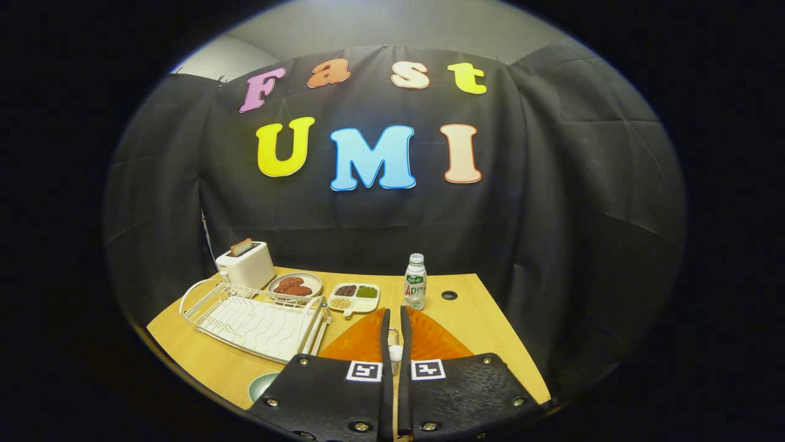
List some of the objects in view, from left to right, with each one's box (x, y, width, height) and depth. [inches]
- white toaster: [216, 241, 59, 49], 21.8 in
- yellow letter: [256, 117, 59, 60], 28.7 in
- round plate: [267, 272, 55, 25], 26.4 in
- white divided plate: [327, 282, 53, 31], 21.8 in
- blue letter: [330, 125, 86, 66], 29.5 in
- white bottle: [404, 254, 22, 57], 19.8 in
- pink letter: [440, 124, 42, 60], 30.3 in

